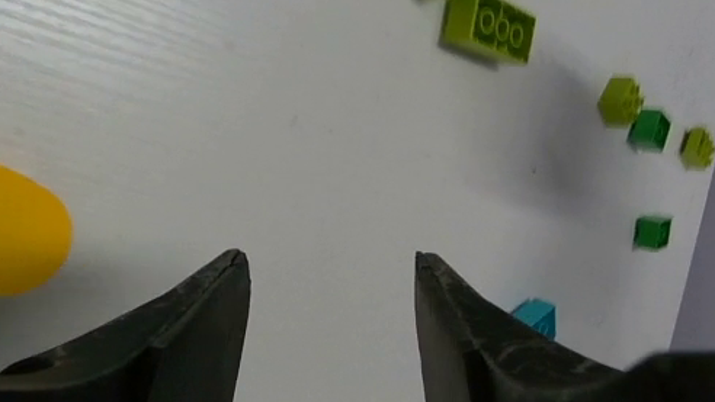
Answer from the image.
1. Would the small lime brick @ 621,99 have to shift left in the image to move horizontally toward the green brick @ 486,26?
yes
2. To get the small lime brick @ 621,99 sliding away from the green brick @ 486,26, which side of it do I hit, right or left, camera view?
left
